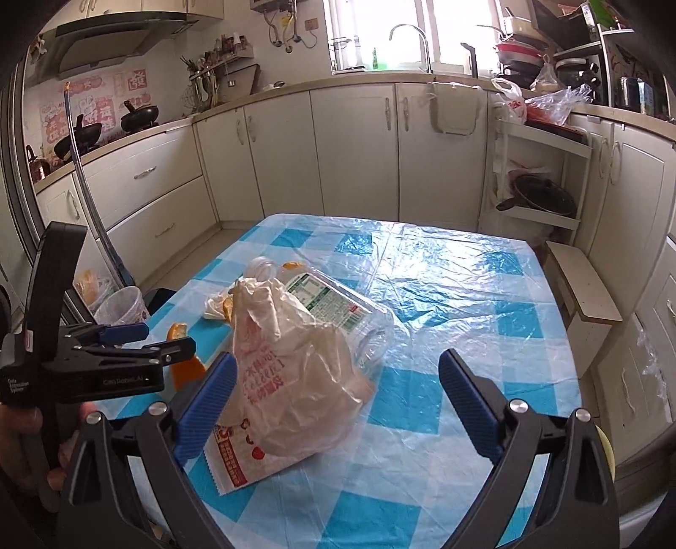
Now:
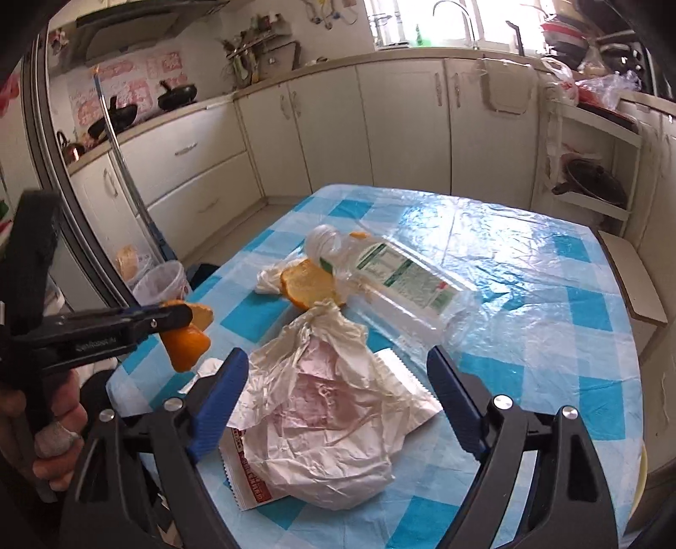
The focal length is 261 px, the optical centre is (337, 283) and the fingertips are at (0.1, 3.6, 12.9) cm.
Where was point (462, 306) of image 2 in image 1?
[373, 326]
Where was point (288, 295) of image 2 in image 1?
[229, 321]
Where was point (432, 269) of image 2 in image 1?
[347, 294]
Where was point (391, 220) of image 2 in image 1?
[326, 248]
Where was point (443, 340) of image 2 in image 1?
[357, 356]
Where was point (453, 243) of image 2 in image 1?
[382, 267]
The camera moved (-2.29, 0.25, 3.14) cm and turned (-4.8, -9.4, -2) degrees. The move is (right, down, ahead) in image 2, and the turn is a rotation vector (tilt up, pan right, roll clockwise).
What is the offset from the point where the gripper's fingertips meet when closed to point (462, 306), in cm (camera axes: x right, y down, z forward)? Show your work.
In image 1: (373, 326)
Lens distortion: too large to triangulate
Depth by eye ≈ 14.4 cm
Right of the camera ≈ 7.6 cm
Down from the camera ≈ 1.4 cm
Offset = (right, down, depth) − fingertips = (7.6, 1.4, 14.4) − (0.1, 3.6, 12.9) = (7.5, -2.2, 1.5) cm
Between the fingers? no
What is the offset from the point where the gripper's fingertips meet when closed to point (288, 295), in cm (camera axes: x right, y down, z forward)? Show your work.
In image 1: (229, 321)
Lens distortion: too large to triangulate
Depth by eye ≈ 21.8 cm
Right of the camera = (x − centre x) × depth / focal length = (288 − 337) × 21.8 / 261 = -4.1 cm
Down from the camera = (y − centre y) × depth / focal length = (295 − 283) × 21.8 / 261 = 1.0 cm
Offset = (right, down, depth) − fingertips = (-4.1, 1.0, 21.8) − (0.1, 3.6, 12.9) = (-4.2, -2.6, 8.9) cm
Between the fingers? no
